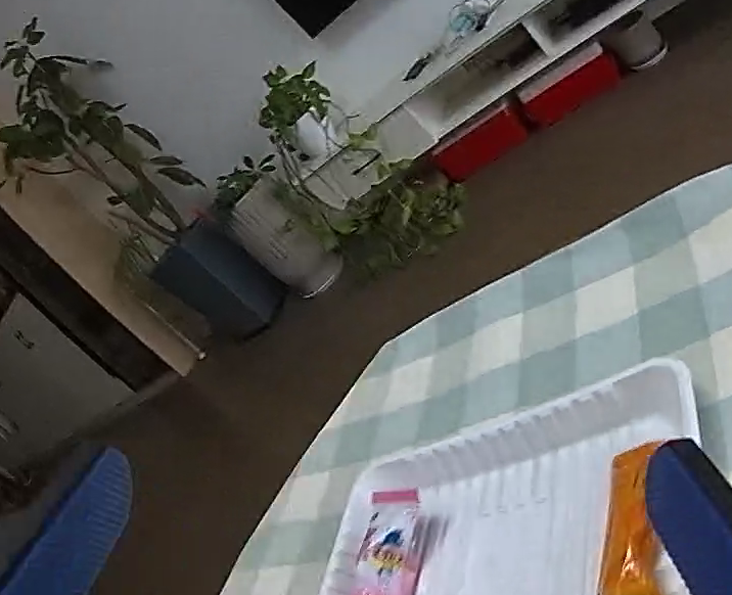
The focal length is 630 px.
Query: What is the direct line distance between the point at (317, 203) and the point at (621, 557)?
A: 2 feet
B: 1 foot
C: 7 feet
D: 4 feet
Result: C
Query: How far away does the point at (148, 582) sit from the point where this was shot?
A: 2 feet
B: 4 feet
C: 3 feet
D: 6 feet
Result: D
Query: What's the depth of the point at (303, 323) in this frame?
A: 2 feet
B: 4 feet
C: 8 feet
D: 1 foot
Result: C
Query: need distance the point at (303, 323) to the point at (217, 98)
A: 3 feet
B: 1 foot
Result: A
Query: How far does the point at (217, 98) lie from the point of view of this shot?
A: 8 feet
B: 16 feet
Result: A
